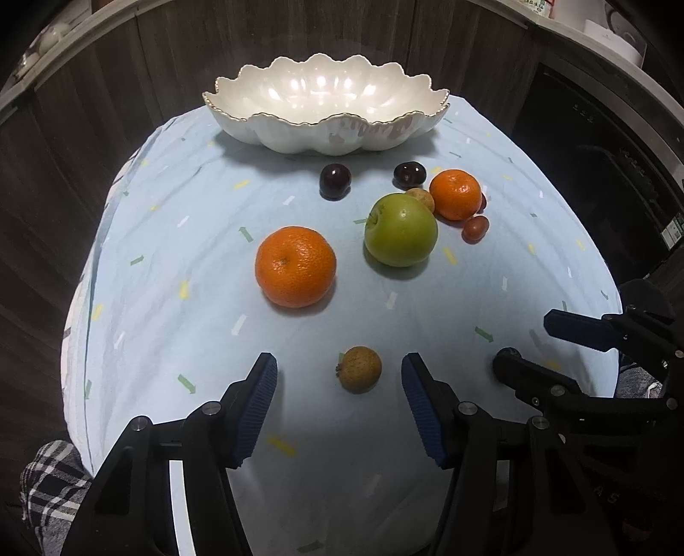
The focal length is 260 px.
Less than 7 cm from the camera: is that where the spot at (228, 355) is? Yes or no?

no

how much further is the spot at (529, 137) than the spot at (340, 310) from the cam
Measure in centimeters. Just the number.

38.0

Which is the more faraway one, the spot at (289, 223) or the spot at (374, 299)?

spot at (289, 223)

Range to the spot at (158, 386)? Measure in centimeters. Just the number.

12.8

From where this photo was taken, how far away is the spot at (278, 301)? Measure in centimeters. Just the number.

14.6

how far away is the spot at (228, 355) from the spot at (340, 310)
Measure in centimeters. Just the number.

7.3

